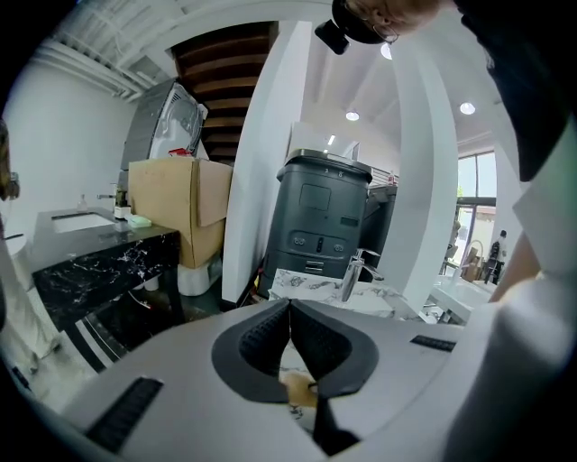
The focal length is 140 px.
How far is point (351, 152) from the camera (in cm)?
435.5
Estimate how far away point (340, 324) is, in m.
0.07
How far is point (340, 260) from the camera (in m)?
0.76
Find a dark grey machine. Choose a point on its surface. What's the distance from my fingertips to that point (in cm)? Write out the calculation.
Where the fingertips would meet: at (297, 295), depth ≈ 11.0 cm
Dark grey machine: at (325, 217), depth ≈ 71.3 cm
Ahead = object depth - fingertip depth = 71.3 - 11.0 = 60.3 cm
Right of the fingertips ≈ 19.5 cm
Down from the fingertips ≈ -13.3 cm
Total distance = sqrt(ahead^2 + right^2 + down^2) = sqrt(60.3^2 + 19.5^2 + (-13.3)^2) = 64.8 cm
